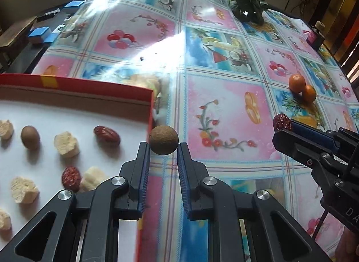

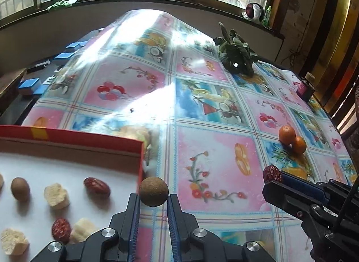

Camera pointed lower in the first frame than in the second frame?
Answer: yes
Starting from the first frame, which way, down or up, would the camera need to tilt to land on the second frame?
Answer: up
